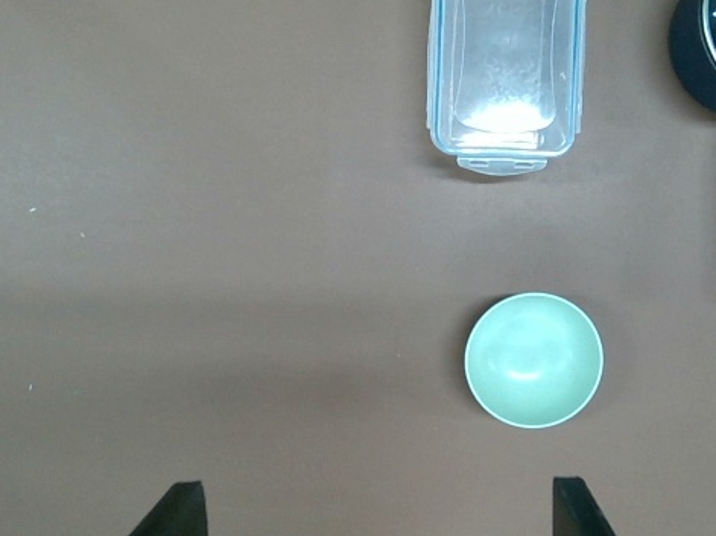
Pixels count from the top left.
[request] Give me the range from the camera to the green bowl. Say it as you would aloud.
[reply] Twenty-four inches.
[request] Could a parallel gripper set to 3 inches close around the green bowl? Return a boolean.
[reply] False
